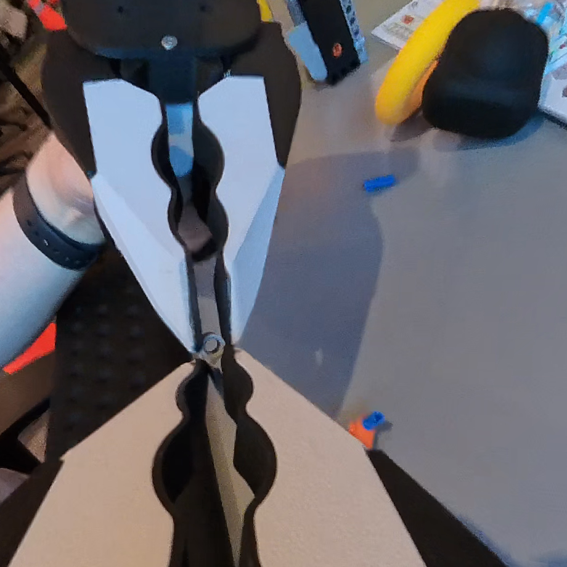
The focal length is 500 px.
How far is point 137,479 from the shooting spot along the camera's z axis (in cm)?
8.1

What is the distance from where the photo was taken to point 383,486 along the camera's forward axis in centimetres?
8.5

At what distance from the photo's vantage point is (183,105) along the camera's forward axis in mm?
216

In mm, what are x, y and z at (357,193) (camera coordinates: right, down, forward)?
(40, -48, 322)

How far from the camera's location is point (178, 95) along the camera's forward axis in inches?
8.24

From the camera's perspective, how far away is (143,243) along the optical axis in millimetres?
154

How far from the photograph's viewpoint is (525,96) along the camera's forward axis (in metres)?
0.27

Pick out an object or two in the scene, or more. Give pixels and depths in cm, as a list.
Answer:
- blue pin (378, 183): 31.1 cm

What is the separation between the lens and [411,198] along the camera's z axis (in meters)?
0.30

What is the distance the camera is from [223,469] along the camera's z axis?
0.22 metres
